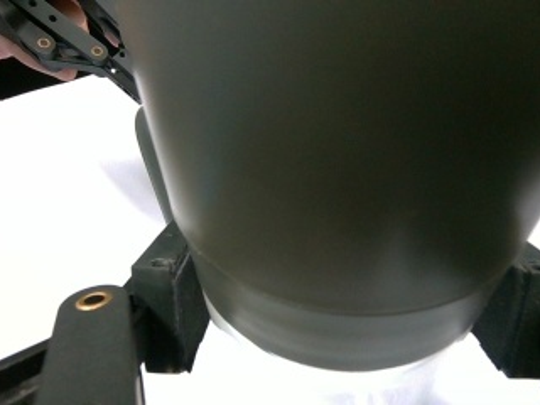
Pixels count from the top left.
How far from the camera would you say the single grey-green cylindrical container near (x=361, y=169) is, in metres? ~0.042 metres
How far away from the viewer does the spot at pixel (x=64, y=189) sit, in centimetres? ~37.2 centimetres
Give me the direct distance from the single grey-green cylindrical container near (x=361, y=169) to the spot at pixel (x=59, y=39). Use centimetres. ~25.8 centimetres
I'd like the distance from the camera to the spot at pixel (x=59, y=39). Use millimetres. ~235 millimetres
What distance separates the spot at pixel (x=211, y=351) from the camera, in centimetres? ~24.4 centimetres
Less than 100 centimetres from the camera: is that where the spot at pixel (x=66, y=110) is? Yep
